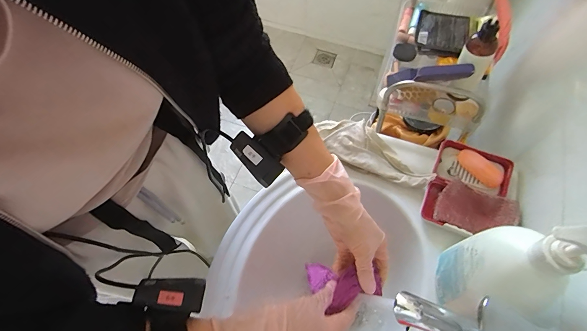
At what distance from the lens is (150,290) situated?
336mm

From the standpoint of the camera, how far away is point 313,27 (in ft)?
5.701

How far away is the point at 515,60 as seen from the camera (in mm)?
783

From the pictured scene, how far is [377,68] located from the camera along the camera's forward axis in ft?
5.475

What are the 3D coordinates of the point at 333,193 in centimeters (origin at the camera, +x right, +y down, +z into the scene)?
(5.0, 3.5, 39.5)

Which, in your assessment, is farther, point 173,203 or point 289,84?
point 173,203

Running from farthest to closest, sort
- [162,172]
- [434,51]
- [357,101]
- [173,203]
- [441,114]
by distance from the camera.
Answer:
[357,101]
[434,51]
[441,114]
[173,203]
[162,172]

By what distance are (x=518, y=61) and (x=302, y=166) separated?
70.2cm

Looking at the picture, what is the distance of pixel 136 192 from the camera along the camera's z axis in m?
0.414

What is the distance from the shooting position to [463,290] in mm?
388

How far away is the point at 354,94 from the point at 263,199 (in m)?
1.206

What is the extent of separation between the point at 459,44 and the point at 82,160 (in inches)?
28.68

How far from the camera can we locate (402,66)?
2.313 feet

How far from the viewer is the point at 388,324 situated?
1.796ft

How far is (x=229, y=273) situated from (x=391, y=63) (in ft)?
1.766

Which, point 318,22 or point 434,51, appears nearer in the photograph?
point 434,51

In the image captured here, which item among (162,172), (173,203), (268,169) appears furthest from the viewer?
(173,203)

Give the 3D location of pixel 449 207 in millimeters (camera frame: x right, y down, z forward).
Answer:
(260, 70, 530)

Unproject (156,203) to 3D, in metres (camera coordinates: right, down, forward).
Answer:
(-0.204, 0.057, 0.470)

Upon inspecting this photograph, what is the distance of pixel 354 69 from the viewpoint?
5.514 ft

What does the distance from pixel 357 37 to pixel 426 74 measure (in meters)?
1.223

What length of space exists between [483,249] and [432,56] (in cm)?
46.7

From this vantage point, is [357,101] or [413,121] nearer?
[413,121]
